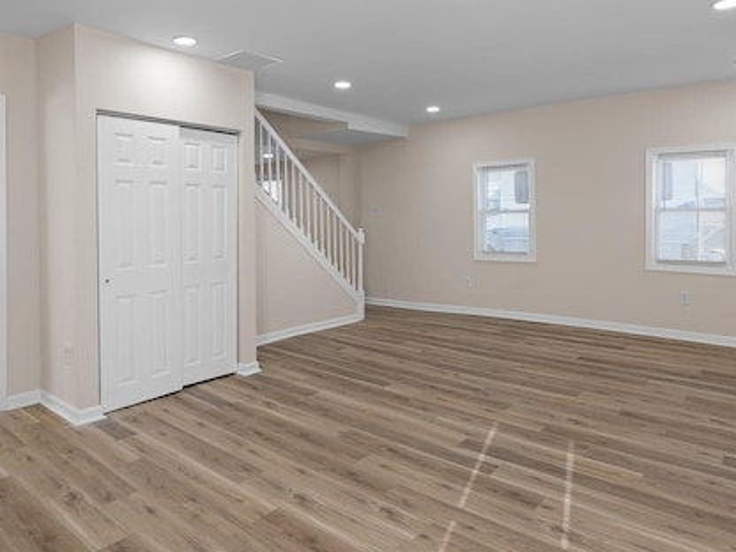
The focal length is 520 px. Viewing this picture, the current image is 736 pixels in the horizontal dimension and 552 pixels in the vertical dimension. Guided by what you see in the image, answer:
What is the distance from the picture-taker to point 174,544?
7.64 ft

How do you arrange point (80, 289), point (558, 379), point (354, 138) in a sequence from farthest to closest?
1. point (354, 138)
2. point (558, 379)
3. point (80, 289)

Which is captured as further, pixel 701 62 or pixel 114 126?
pixel 701 62

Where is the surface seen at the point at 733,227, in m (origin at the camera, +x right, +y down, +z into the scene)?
(3.71, -0.52, 5.36)

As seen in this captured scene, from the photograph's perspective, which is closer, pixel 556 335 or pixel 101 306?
pixel 101 306

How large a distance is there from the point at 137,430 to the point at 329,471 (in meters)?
1.40

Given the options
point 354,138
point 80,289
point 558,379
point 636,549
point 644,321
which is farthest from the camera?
point 354,138

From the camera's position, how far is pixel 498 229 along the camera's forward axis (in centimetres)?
705

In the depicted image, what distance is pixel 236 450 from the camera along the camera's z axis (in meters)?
3.20

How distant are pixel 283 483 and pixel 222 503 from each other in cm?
33

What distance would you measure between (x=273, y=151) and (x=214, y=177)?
2.00m

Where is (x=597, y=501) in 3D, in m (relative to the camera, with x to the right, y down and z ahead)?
(1.10, 1.07, 2.67)

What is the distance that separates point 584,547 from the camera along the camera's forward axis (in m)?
2.32

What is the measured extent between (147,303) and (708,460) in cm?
378

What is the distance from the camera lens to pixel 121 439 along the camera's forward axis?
3.33 m

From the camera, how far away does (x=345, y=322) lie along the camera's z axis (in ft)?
22.0

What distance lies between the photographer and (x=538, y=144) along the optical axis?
21.2ft

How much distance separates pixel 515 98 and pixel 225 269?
380 cm

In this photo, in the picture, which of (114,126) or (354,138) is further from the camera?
(354,138)

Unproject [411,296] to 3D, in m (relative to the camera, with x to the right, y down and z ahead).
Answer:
(0.64, 0.27, 7.93)

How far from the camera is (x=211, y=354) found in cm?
449

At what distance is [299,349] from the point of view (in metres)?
5.50

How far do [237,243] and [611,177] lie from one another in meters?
4.30
